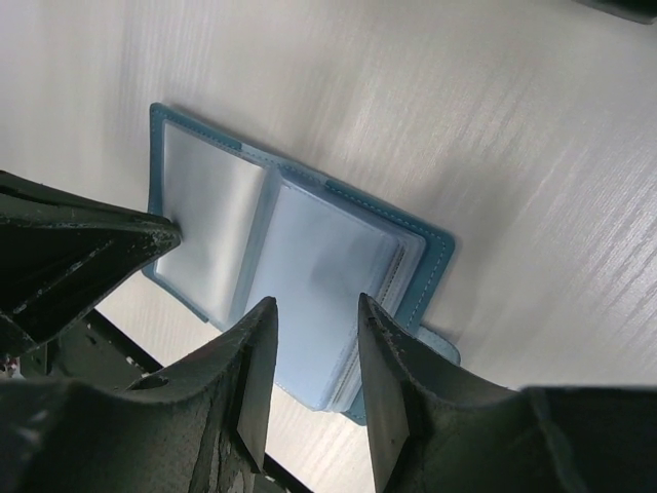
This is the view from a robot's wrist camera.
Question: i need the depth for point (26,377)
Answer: ~13.9 inches

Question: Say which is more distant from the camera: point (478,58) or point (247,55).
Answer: point (247,55)

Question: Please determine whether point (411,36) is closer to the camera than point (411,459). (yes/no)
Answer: no

